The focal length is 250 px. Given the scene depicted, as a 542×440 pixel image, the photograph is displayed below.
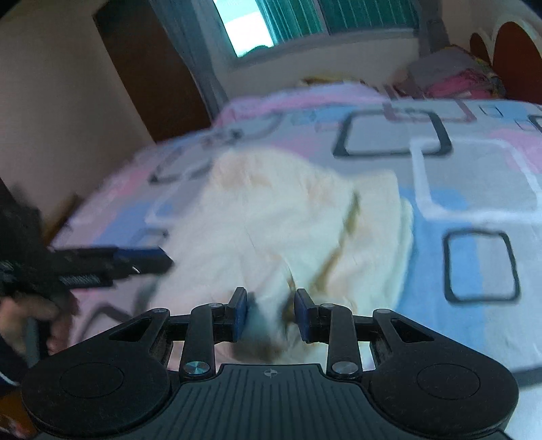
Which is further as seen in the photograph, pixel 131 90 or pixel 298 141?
pixel 131 90

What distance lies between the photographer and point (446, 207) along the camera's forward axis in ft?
0.882

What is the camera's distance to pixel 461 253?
219 millimetres

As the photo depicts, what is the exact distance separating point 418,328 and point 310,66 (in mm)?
2059

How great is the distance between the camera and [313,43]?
148.2cm

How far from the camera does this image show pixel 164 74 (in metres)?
1.825

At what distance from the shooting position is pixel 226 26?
1510mm

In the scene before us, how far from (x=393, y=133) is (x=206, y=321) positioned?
0.503 m

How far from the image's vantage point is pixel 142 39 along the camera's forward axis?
156.3 centimetres

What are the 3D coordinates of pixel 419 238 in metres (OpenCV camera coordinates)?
(0.170, 0.001, 0.254)

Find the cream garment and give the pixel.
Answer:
(288, 229)

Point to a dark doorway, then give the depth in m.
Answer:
[153,74], 1.832 m

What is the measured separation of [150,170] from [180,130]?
1.833 m

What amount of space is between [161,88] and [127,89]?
480mm

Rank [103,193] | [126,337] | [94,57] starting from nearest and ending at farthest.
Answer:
[126,337] → [103,193] → [94,57]

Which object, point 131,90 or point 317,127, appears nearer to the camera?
point 317,127

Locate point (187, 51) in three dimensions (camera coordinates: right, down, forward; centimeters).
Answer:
(-67.5, -149.7, 155.5)

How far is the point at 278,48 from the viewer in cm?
157.1

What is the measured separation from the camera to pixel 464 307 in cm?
18.2
